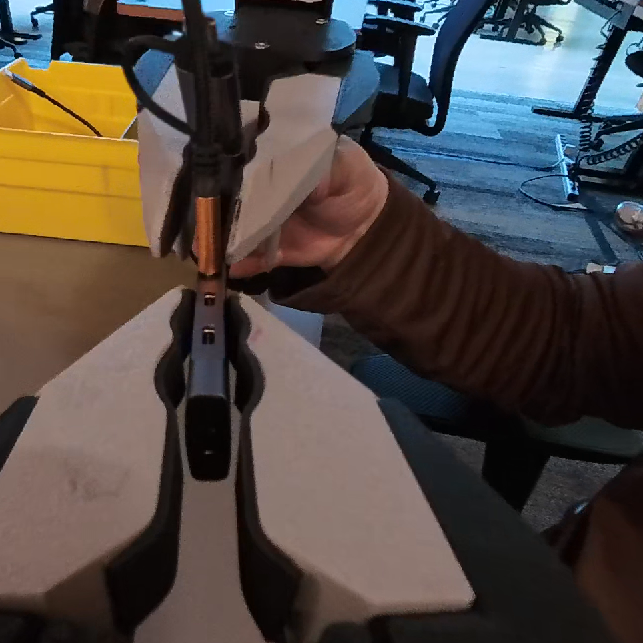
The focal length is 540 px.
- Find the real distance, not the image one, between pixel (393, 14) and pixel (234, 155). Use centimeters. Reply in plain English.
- In the real scene, pixel (393, 14) and pixel (234, 155) are separated by 245.0 cm, point to point.
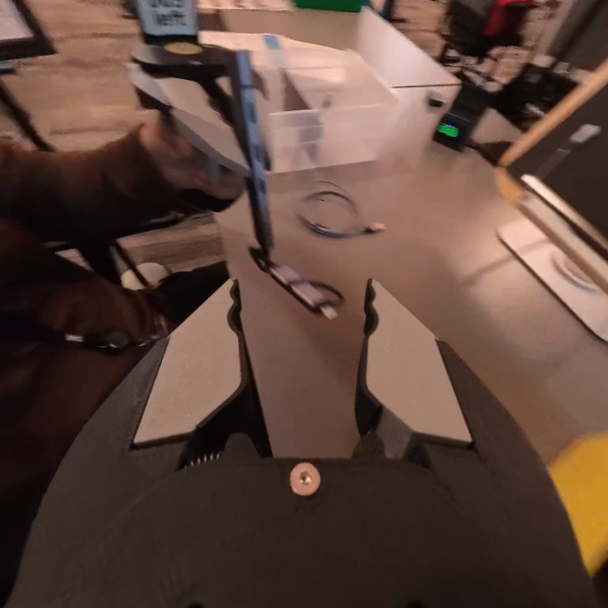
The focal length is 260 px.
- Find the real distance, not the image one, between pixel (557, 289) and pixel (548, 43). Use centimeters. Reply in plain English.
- In the real scene, pixel (557, 289) and pixel (548, 43) are separated by 74.0 cm, point to point.
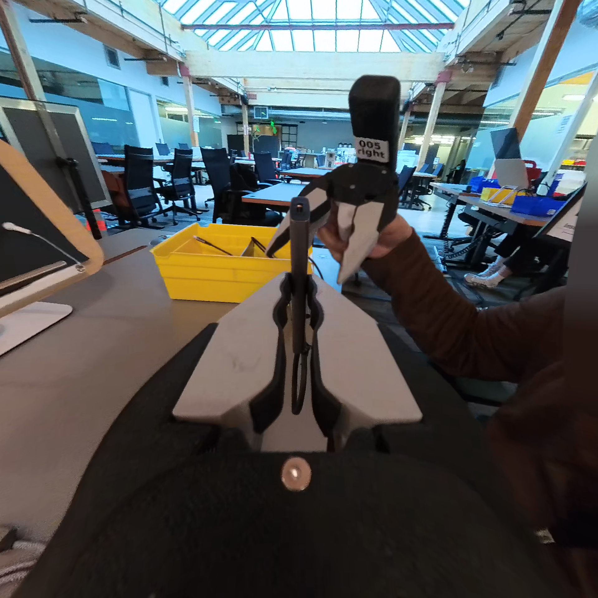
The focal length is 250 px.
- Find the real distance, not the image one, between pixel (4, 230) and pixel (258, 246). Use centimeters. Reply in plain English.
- In the real scene, pixel (4, 230) and pixel (258, 246) are separated by 40.2 cm, point to point.
